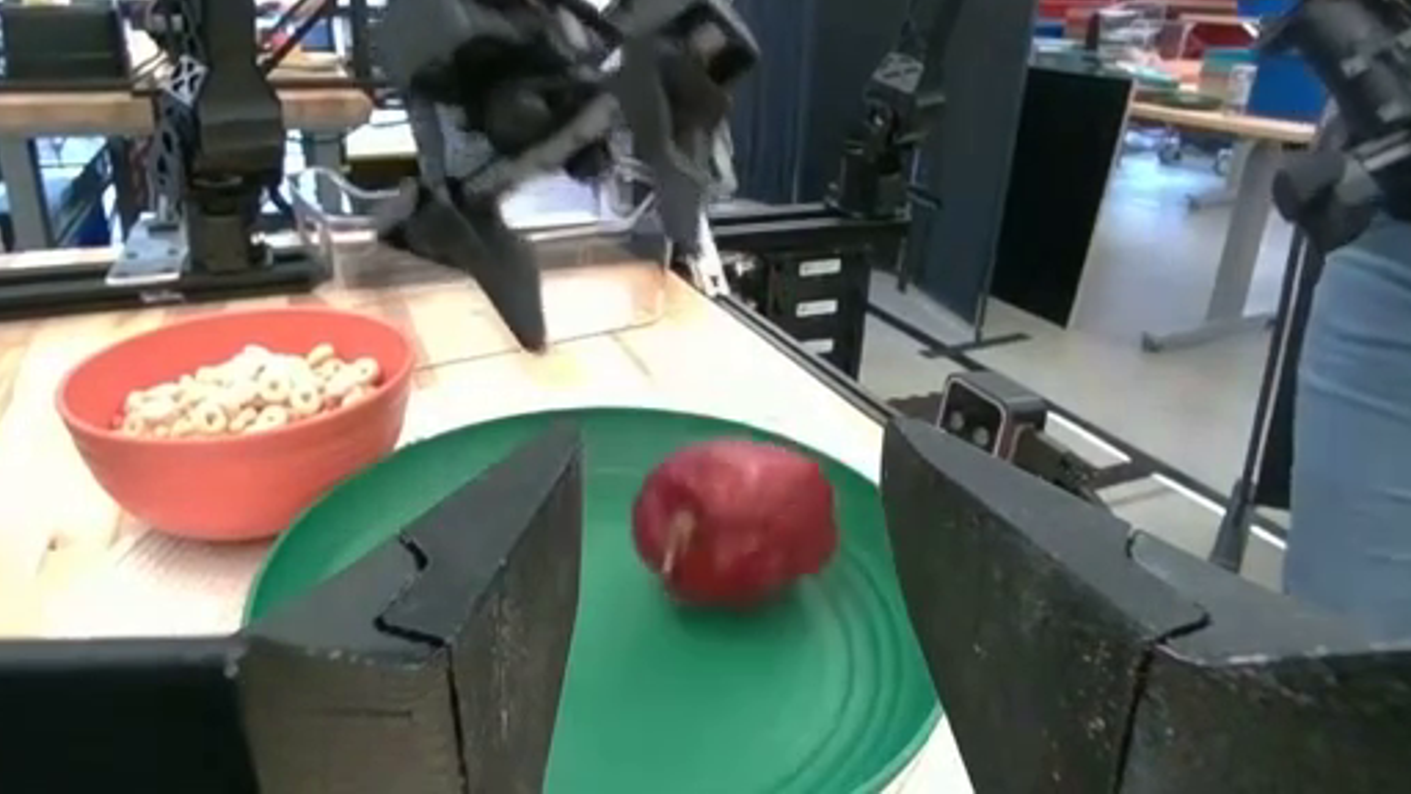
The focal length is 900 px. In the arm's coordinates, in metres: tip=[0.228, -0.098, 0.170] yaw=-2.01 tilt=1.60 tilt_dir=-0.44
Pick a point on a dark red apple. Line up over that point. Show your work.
Dark red apple: at (731, 516)
Spot straight below the gripper: below the image
Error right in the image: about 0.025 m
Error up in the image: about 0.200 m
Image right, in the arm's axes = (cos(yaw), sin(yaw)) = (cos(-2.01), sin(-2.01)) = (-0.425, -0.905)
Image up, in the arm's axes = (-sin(yaw), cos(yaw)) = (0.905, -0.425)
Move = error right * image right + error up * image up = 0.025 * (-0.425, -0.905) + 0.200 * (0.905, -0.425) = (0.170, -0.108) m
New position = tip + move = (0.228, -0.098) + (0.170, -0.108) = (0.398, -0.206) m
Length of the move = sqrt(0.170^2 + (-0.108)^2) = 0.201 m
Lined up to begin with (within 0.02 m)? 0.201 >= 0.02, so no
